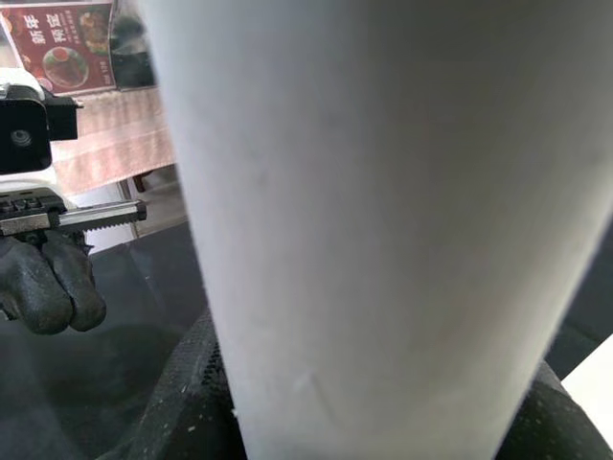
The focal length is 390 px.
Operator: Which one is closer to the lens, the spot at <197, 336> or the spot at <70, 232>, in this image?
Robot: The spot at <197, 336> is the nearer one.
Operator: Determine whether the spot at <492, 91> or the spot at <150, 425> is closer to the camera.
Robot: The closer one is the spot at <492, 91>.
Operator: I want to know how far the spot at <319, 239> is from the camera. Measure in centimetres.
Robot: 5 centimetres from the camera.
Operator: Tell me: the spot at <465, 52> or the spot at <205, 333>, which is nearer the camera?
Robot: The spot at <465, 52>.
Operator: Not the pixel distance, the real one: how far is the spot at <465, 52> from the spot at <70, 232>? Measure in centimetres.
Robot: My estimate is 23 centimetres.
